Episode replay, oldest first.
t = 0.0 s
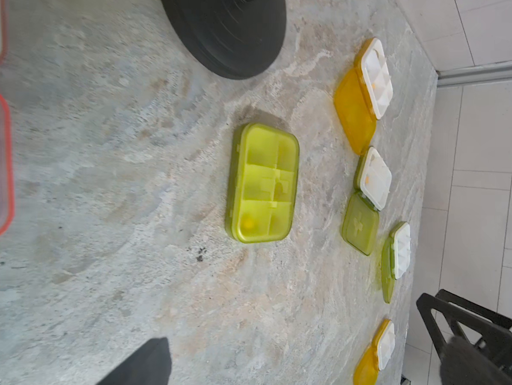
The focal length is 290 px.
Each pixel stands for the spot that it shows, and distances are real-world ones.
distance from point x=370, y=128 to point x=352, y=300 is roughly 23.8 cm
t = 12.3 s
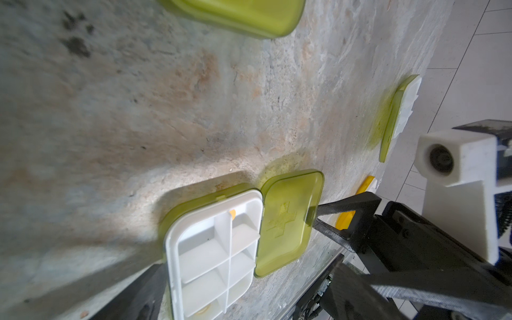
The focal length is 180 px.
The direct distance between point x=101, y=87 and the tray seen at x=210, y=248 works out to 9.3 cm.
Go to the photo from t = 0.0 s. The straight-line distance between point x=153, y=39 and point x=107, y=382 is 18.2 cm.
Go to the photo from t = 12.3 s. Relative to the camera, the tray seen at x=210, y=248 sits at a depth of 11.2 cm.
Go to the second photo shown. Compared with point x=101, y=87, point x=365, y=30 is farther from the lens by 10.1 cm.
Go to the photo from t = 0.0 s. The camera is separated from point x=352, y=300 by 41.5 cm.
